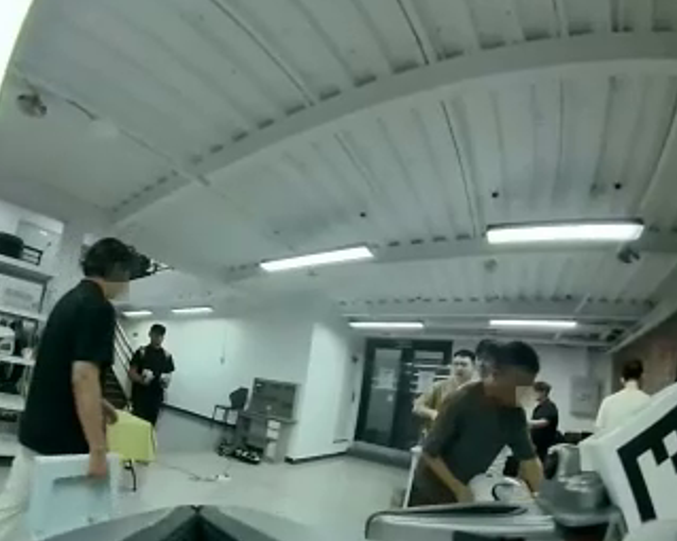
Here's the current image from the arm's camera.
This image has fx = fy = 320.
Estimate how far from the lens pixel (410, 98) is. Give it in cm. 193.4 cm.
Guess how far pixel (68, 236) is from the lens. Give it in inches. 108.3 in.
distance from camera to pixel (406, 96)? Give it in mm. 1917 mm.
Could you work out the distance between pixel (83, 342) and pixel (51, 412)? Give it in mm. 303 mm.
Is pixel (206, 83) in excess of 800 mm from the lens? Yes.
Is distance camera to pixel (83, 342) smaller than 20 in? No.
